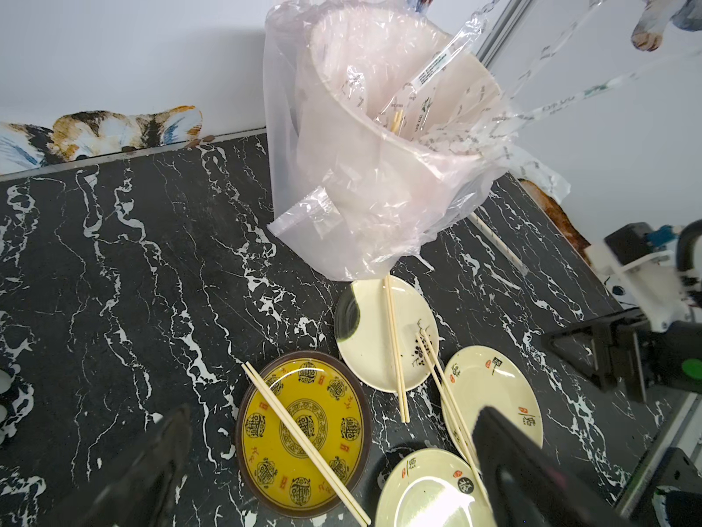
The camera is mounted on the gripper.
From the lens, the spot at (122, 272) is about thirty-four centimetres away.
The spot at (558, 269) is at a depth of fifty-eight centimetres.
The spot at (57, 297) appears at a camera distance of thirty-one centimetres.
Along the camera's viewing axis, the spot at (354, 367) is thirty-seven centimetres out.
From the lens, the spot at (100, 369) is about twenty-nine centimetres away.
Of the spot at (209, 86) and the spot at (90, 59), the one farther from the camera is the spot at (209, 86).
